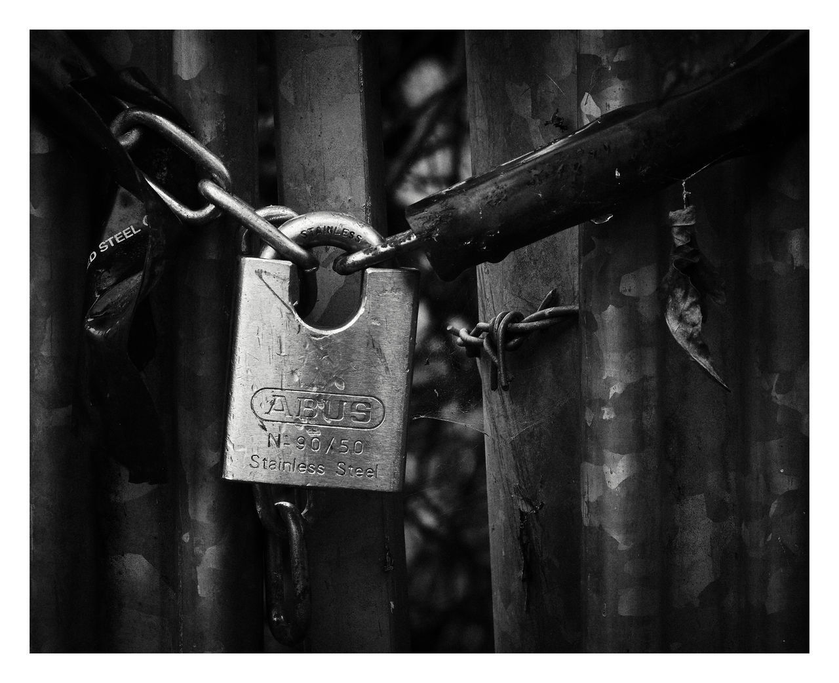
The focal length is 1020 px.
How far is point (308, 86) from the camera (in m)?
0.318
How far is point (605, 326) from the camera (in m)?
0.295
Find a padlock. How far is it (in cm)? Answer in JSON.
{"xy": [321, 373], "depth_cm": 28.6}
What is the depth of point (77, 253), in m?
0.310
